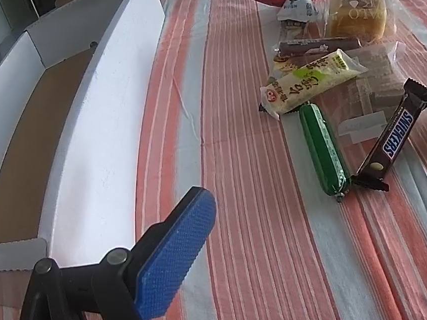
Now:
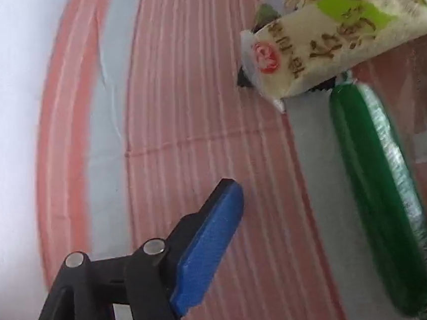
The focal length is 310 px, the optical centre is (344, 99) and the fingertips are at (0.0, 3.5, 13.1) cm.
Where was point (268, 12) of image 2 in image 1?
[272, 79]
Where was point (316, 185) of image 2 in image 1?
[294, 149]
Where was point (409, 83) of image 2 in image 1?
[339, 104]
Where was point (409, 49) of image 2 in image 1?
[339, 89]
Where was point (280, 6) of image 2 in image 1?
[278, 76]
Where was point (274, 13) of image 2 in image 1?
[274, 79]
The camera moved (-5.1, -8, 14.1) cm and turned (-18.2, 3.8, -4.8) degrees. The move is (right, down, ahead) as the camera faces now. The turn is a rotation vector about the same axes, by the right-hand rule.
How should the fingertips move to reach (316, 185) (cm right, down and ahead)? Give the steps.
In image 1: (294, 149)
Lens distortion: small
With the camera's turn undone = (294, 149) rotated by (18.2, -3.8, 4.8) degrees = (272, 44)
Shift in y = 44 − 185 = -141 px
Pixels from centre = 44 − 99 = -55 px
Depth = (focal length × move down − pixels from centre × move ahead) / shift = (310 × (-8) − (-55) × 14.1) / (-141) = (-2480 − (-775.5)) / (-141) = -1704.5 / (-141) = 12.1 cm
Right of the camera = (x − centre x) × depth / focal length = (316 − 344) × 12.1 / 310 = -1.1 cm
Down from the camera = (y − centre y) × depth / focal length = (185 − 99) × 12.1 / 310 = 3.4 cm
Offset = (right, down, depth) − fingertips = (-1.1, 3.4, 12.1) − (0.0, 3.5, 13.1) = (-1.1, -0.1, -1.0) cm
If I closed now, would that point be between the fingertips? yes
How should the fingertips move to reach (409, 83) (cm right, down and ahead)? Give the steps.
In image 1: (339, 104)
Lens distortion: small
With the camera's turn undone = (339, 104) rotated by (18.2, -3.8, 4.8) degrees = (321, 1)
Shift in x = 321 − 409 = -88 px
Pixels from centre = 321 − 344 = -23 px
Depth = (focal length × move right − pixels from centre × move ahead) / shift = (310 × (-5.1) − (-23) × 14.1) / (-88) = (-1581 − (-324.3)) / (-88) = -1256.7 / (-88) = 14.3 cm
Right of the camera = (x − centre x) × depth / focal length = (409 − 344) × 14.3 / 310 = 3.0 cm
Down from the camera = (y − centre y) × depth / focal length = (83 − 99) × 14.3 / 310 = -0.7 cm
Offset = (right, down, depth) − fingertips = (3.0, -0.7, 14.3) − (0.0, 3.5, 13.1) = (3.0, -4.2, 1.2) cm
If I closed now, would that point be between the fingertips? no
